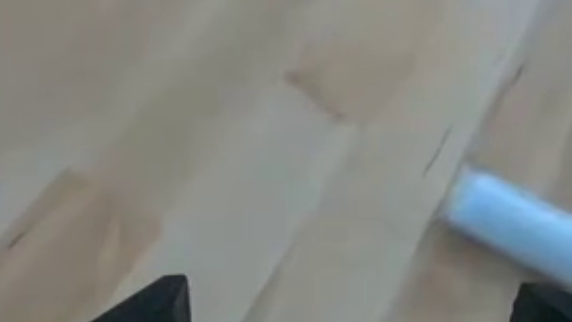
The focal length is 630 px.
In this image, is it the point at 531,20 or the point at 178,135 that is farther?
the point at 531,20

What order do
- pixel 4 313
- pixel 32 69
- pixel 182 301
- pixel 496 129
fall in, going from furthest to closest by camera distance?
pixel 496 129 > pixel 32 69 > pixel 4 313 > pixel 182 301

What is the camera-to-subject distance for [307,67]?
0.958ft

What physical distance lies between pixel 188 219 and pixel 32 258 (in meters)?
0.057

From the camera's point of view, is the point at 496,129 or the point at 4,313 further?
the point at 496,129

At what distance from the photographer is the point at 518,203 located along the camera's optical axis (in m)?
0.258

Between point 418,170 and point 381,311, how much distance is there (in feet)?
0.228

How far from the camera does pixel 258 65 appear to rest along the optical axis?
11.21 inches

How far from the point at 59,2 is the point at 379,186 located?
0.513 feet

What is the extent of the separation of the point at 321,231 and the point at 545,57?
175mm

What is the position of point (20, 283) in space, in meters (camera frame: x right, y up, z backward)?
(-0.090, -0.042, -0.212)

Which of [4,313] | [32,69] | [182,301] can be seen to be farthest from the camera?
[32,69]

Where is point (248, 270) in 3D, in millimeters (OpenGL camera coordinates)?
(-14, -41, -238)

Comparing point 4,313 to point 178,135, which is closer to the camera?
point 4,313

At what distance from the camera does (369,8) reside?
0.321m

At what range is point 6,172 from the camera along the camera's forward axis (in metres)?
0.229

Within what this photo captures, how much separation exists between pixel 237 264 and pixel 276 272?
1.5 centimetres

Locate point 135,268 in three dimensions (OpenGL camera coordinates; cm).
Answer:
(-5.4, -3.9, -22.6)

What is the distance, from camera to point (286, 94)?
28.1 cm

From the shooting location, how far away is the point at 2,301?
8.20 inches

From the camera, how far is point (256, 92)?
277 mm

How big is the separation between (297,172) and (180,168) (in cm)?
4.8

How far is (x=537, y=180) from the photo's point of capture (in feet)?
0.981
